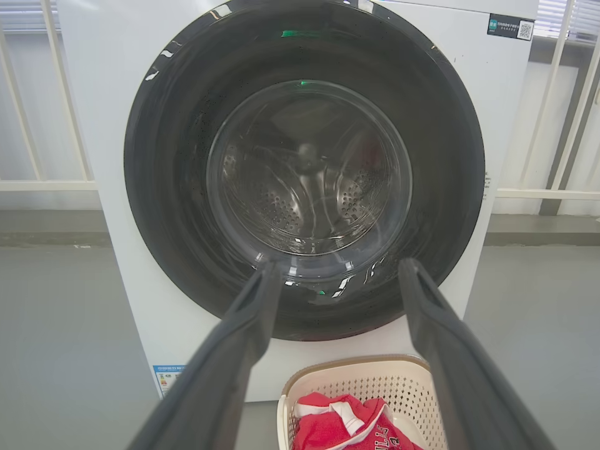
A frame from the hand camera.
Input: What's the depth to the cream basket at 370,382, in cm? Tell me briefly.
Output: The cream basket at 370,382 sits about 59.5 centimeters away.
Input: How far back is point 63,311 relative to the white washing machine at 502,75, as seen by the camera, in cm? Tell me briefly.
Output: About 62.2 centimeters further away.
Input: Work out which of point 503,249 and point 177,34 is closer to the camera. Tell me briefly.
Output: I'd say point 177,34.
Input: Between the cream basket at 370,382 and point 134,206, what's the distance, in cm? Tell me briefly.
Output: Looks like 53.2 centimeters.
